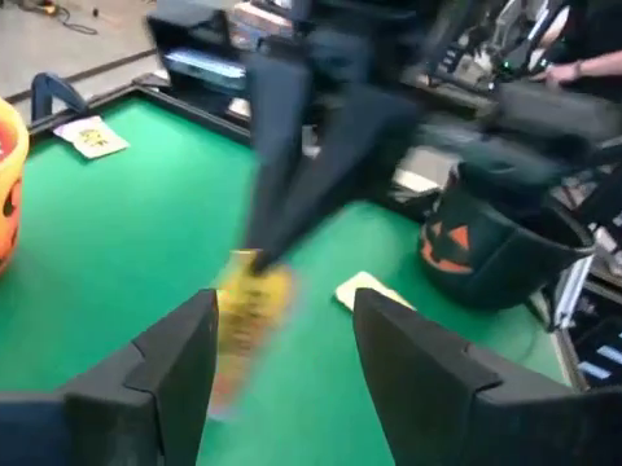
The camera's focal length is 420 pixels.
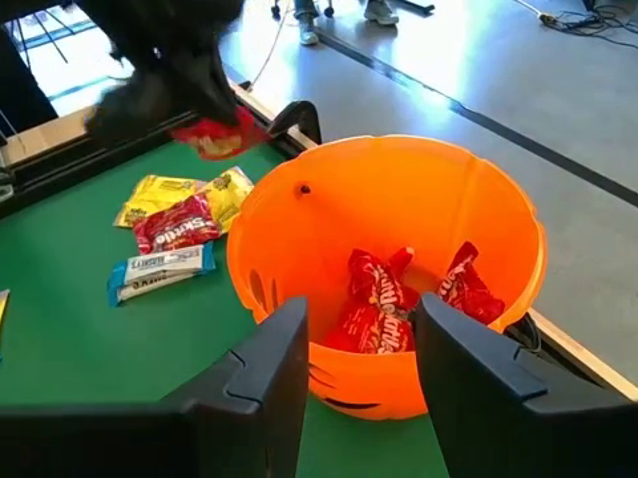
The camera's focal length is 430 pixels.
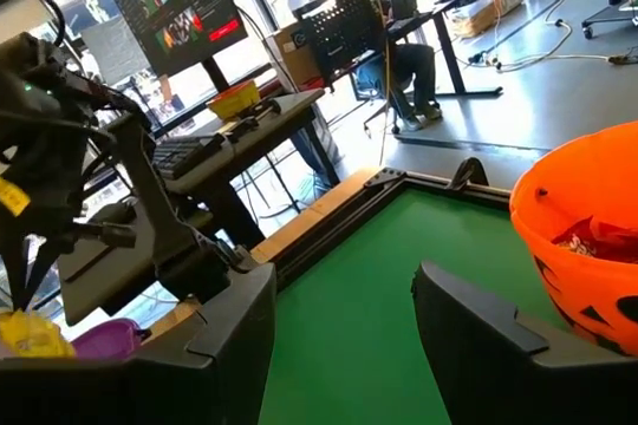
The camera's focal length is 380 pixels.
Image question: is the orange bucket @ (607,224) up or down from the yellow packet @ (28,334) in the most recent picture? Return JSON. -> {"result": "up"}
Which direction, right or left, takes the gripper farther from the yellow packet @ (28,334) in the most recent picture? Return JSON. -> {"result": "right"}
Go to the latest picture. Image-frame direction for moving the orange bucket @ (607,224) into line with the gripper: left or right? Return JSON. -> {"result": "left"}
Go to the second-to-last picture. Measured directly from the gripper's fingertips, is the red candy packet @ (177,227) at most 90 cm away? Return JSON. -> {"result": true}
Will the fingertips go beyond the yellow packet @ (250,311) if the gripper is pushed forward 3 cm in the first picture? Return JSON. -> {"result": false}
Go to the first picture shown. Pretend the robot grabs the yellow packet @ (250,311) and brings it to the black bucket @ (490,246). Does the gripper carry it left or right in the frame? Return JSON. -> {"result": "right"}
